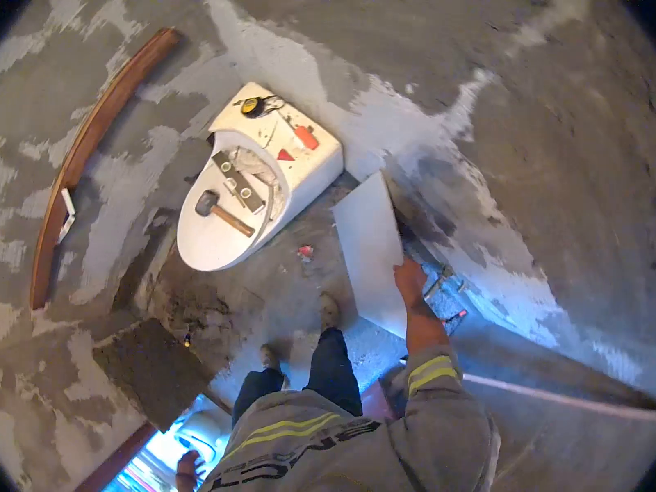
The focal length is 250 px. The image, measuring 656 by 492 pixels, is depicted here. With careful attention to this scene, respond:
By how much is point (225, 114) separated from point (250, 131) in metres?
0.137

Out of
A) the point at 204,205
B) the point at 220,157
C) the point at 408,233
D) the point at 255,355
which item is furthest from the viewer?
the point at 255,355

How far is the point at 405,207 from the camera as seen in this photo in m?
0.905

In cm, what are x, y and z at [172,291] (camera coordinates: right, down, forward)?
(-93.9, 26.7, 130.3)

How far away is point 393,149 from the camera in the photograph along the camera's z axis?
62.1 cm

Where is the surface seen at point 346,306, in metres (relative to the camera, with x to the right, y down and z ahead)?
(0.100, 0.317, 1.308)

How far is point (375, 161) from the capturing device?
0.790 m

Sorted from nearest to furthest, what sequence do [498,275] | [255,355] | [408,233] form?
[498,275] < [408,233] < [255,355]

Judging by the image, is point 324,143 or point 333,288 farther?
point 333,288

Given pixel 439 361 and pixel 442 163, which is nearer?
pixel 439 361

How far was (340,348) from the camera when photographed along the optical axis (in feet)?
2.701

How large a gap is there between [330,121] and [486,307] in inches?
39.10

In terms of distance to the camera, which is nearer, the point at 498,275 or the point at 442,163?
the point at 442,163

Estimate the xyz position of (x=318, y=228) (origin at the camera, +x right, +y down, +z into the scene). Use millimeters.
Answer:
(-49, -93, 1327)

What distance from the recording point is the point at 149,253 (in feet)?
4.232

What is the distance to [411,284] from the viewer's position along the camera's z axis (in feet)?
1.912

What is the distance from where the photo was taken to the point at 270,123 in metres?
0.752

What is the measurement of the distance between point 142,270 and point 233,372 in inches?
33.23

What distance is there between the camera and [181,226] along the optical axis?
88.9 centimetres

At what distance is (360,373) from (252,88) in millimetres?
1487

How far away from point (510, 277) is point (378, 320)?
0.561m

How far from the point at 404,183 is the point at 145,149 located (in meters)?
1.049

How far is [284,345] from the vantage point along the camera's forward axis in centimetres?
129.2
